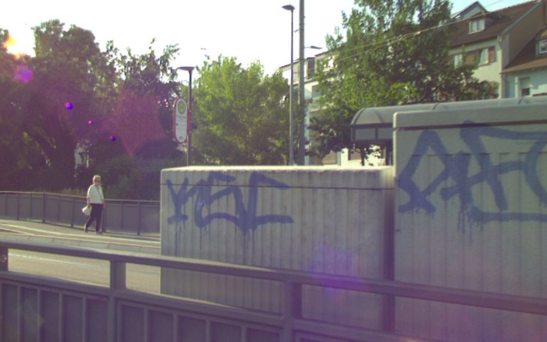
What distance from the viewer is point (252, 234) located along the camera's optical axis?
15.8 m

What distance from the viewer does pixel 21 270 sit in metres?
10.4

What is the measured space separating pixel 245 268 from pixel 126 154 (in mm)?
10108

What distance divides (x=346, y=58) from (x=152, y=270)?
3707cm

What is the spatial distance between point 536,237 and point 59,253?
373 inches

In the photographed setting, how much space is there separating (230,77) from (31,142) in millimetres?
14626

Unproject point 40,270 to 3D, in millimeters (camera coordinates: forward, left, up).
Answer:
(10548, 4056, -1703)

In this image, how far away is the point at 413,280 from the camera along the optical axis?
35.2ft

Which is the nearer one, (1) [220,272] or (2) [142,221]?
(1) [220,272]

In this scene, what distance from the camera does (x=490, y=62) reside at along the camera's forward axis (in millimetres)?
52084

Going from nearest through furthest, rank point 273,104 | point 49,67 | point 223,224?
point 223,224 → point 273,104 → point 49,67

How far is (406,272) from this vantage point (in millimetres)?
10902

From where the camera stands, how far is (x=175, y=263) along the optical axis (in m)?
12.1

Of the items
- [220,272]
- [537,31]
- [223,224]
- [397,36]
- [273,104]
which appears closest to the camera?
[220,272]

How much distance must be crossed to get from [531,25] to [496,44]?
365cm

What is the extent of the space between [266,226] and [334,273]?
14.4 ft

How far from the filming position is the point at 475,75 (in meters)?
53.1

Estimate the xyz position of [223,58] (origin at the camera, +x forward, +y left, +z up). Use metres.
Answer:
(32.73, 2.61, 5.64)

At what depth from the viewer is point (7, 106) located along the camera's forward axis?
1434 inches

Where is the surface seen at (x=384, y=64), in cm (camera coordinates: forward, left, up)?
(4391, -711, 685)

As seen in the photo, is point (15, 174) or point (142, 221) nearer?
point (142, 221)

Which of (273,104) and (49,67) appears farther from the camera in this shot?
(49,67)

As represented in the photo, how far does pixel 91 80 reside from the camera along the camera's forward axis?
35.7 meters
